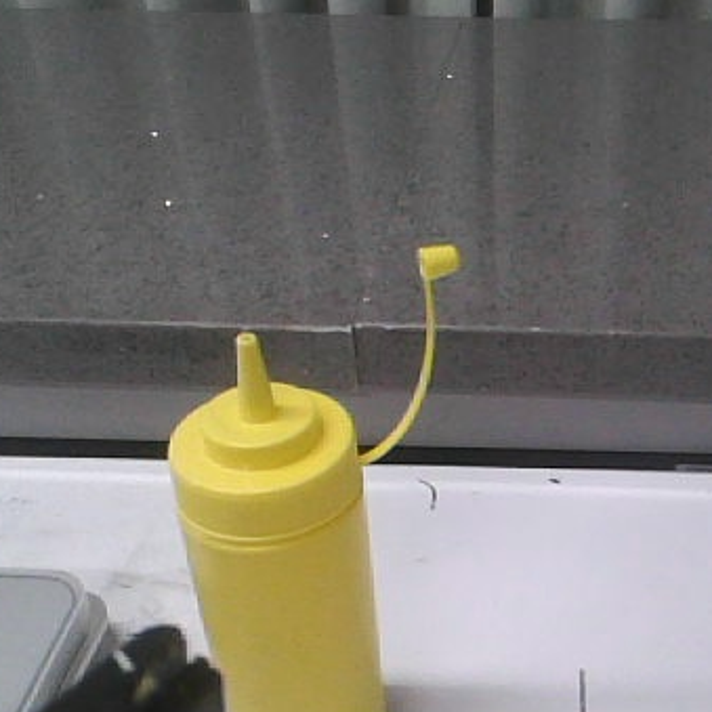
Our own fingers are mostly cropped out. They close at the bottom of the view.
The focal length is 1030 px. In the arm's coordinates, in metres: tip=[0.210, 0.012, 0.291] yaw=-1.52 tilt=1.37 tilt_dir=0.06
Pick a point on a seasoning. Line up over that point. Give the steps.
Seasoning: pixel (280, 601)
Where the gripper would land: below the image
Gap right in the image ≈ -0.083 m
Gap up in the image ≈ 0.172 m
Image right, in the arm's axes = (cos(yaw), sin(yaw)) = (cos(-1.52), sin(-1.52)) = (0.051, -0.999)
Image up, in the arm's axes = (-sin(yaw), cos(yaw)) = (0.999, 0.051)
Move = gap right · image right + gap up · image up = -0.083 · (0.051, -0.999) + 0.172 · (0.999, 0.051) = (0.168, 0.092) m
Target = tip + move = (0.210, 0.012) + (0.168, 0.092) = (0.378, 0.104) m
Length of the move = √(0.168² + 0.092²) = 0.192 m
Lined up already (within 0.02 m)? 0.192 ≥ 0.02, so no
